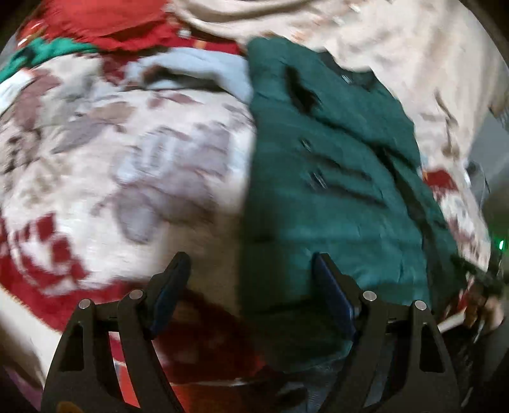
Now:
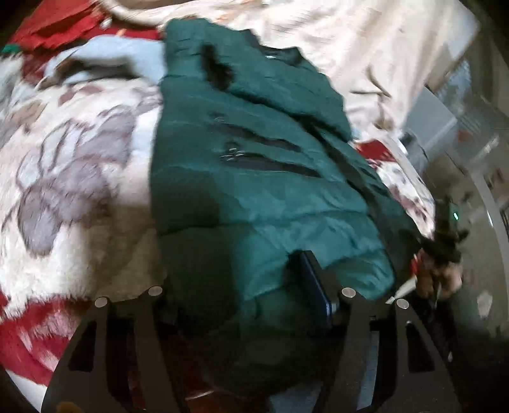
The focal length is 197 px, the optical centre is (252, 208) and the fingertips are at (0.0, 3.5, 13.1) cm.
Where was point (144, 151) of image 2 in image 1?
[240, 168]
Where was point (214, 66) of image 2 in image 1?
[297, 90]
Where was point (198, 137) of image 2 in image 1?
[291, 162]
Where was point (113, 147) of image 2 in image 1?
[214, 162]
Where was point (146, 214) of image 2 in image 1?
[240, 222]
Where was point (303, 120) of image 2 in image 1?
[377, 148]
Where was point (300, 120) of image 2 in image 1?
[374, 148]
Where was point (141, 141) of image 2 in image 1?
[237, 158]
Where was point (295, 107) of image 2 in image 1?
[370, 135]
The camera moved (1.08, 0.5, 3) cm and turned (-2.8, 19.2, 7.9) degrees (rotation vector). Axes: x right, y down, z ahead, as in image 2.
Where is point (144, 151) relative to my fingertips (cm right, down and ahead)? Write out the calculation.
Same point in image 1: (240, 168)
Lens distortion: too large to triangulate
Depth: about 13.7 cm
Right of the camera: about -8.7 cm
Down from the camera: about -4.7 cm
From the fingertips = (right, down, depth) - fingertips = (-8.7, -4.7, 13.7) - (0.0, 3.5, 13.1) = (-8.7, -8.2, 0.6) cm
Between the fingers? no
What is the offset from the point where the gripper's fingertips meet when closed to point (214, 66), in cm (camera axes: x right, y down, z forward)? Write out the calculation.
Same point in image 1: (297, 90)
Lens distortion: too large to triangulate
Depth: about 21.2 cm
Right of the camera: about -5.1 cm
Down from the camera: about -19.3 cm
From the fingertips = (right, down, depth) - fingertips = (-5.1, -19.3, 21.2) - (0.0, 3.5, 13.1) = (-5.1, -22.8, 8.1) cm
Between the fingers? no
